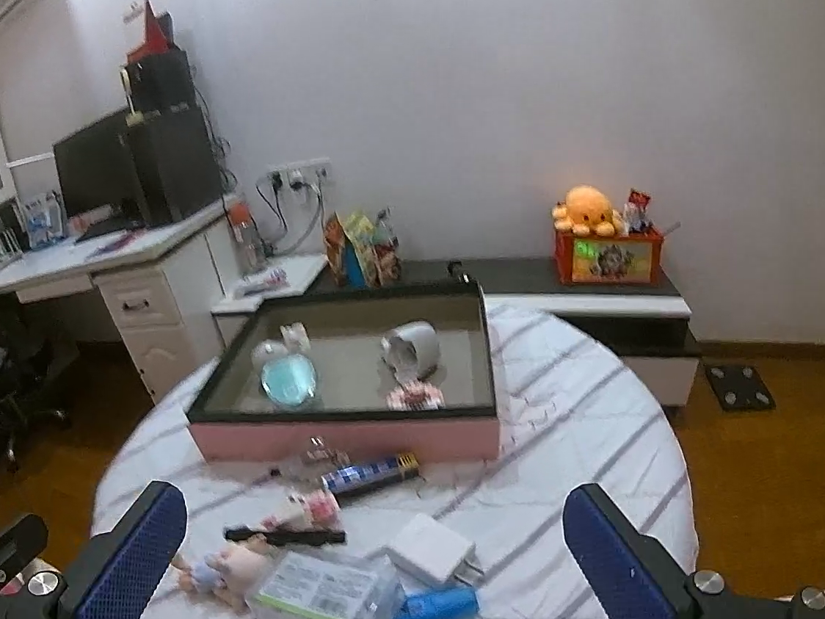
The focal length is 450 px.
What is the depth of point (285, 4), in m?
1.140
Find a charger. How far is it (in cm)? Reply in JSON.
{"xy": [426, 550], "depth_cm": 28.9}
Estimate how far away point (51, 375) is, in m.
2.075
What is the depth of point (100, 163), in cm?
143.5
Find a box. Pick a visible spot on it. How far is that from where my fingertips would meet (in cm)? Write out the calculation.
Where the fingertips would meet: at (375, 484), depth ≈ 12.9 cm
Box: at (235, 421), depth ≈ 39.2 cm
Forward = object depth - fingertip depth = 39.2 - 12.9 = 26.3 cm
Right of the fingertips ≈ -12.4 cm
Down from the fingertips ≈ 1.9 cm
Total distance = √(forward² + right² + down²) = √(26.3² + (-12.4)² + 1.9²) = 29.1 cm
